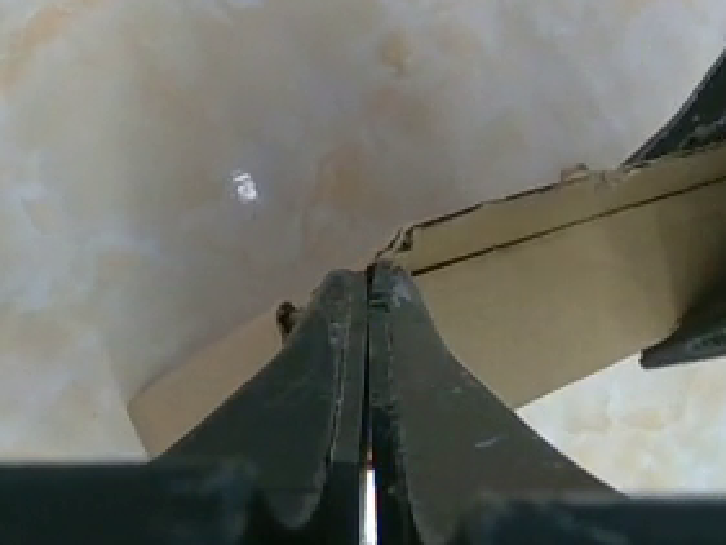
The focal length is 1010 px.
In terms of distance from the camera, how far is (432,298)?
0.167 meters

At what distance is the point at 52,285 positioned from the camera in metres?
0.278

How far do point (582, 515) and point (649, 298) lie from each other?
16.9 centimetres

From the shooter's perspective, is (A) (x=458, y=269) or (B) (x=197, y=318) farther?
(B) (x=197, y=318)

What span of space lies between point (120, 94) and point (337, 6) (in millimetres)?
78

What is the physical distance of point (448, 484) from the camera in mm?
76

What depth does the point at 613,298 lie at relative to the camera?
0.191 meters

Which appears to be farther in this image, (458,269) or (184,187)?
(184,187)

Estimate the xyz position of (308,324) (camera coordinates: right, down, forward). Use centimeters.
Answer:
(-0.6, 0.6, 12.0)

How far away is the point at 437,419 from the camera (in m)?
0.091

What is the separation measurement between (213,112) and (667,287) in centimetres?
15.5

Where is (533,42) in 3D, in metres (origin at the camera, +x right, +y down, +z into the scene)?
(0.061, -0.082, 0.354)

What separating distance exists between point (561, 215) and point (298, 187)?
0.140 meters

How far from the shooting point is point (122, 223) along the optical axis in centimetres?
28.7

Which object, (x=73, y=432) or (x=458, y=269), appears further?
(x=73, y=432)

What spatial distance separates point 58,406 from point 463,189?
145 mm

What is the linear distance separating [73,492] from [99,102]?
26.6 cm

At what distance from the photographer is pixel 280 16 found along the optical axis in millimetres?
313

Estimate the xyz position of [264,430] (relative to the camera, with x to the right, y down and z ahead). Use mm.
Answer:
(-8, 13, 89)

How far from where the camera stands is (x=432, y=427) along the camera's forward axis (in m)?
0.090

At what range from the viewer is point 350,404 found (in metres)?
0.096
